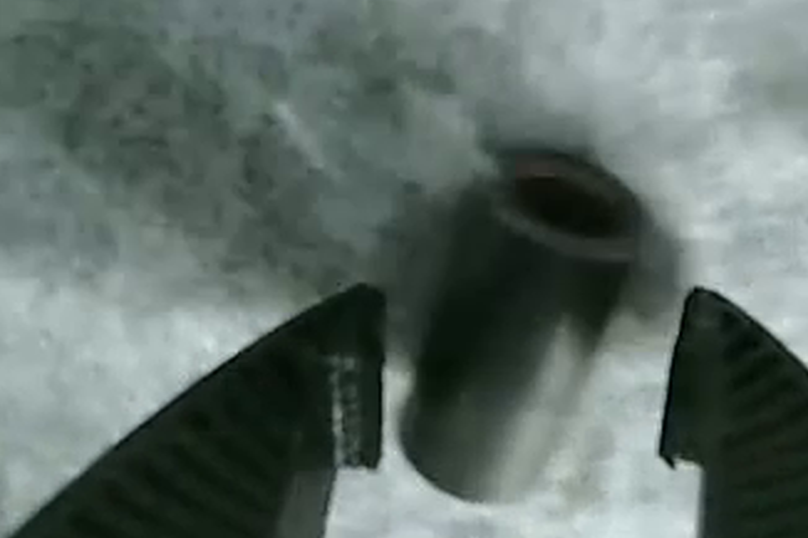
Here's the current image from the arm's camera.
required jaw opening for the dark sleeve: 1.9 cm
the dark sleeve long side: 4.0 cm
